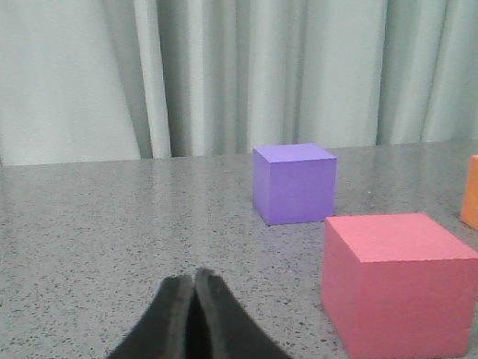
If the robot clears objects from left to right in the image, which does it pick first, the purple cube @ 294,180 or the orange cube @ 470,207?
The purple cube.
If depth keying removed only the more distant of the pink cube @ 400,281 and the orange cube @ 470,207, would the orange cube @ 470,207 disappear from the picture?
Yes.
If this photo is mirrored horizontally, which side of the purple cube @ 294,180 will the pink cube @ 400,281 be on, left or right?
Left.
A gripper starting at the camera moves straight at a fixed speed. Which of the purple cube @ 294,180 or the pink cube @ 400,281 takes less time to reach?
The pink cube.
